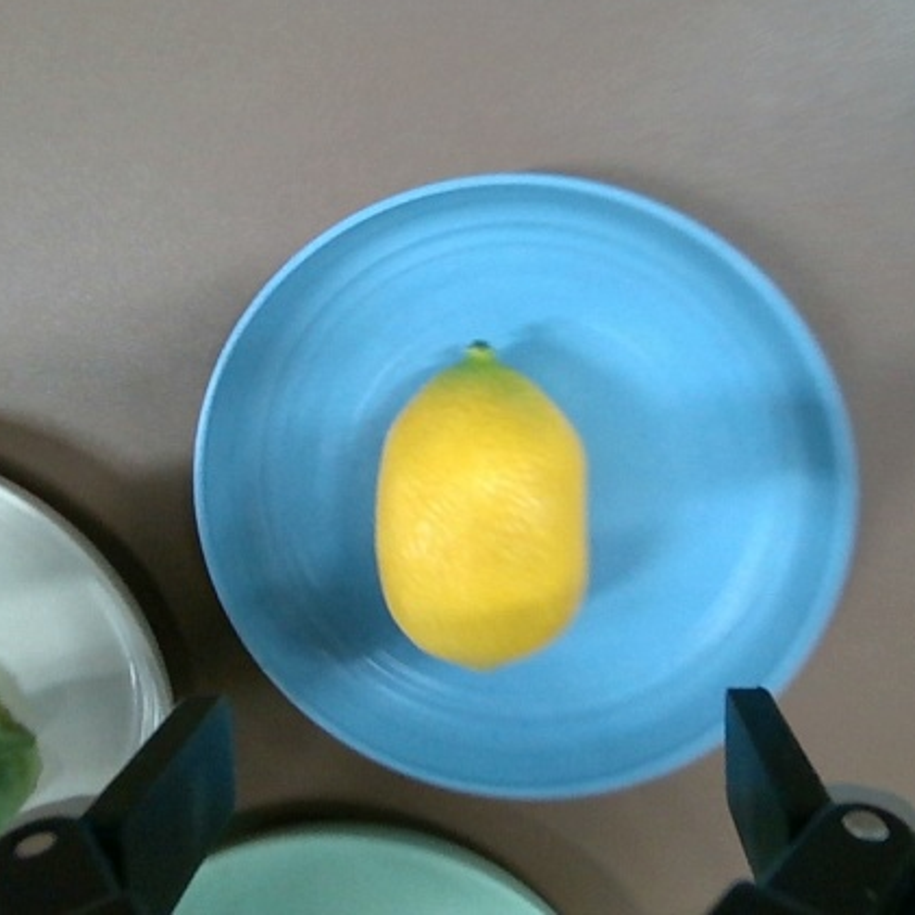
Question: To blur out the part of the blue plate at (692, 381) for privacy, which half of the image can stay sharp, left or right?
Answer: Left

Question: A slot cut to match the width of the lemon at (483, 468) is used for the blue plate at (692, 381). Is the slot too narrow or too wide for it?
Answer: Too narrow

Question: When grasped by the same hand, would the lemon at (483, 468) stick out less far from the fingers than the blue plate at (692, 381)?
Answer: Yes

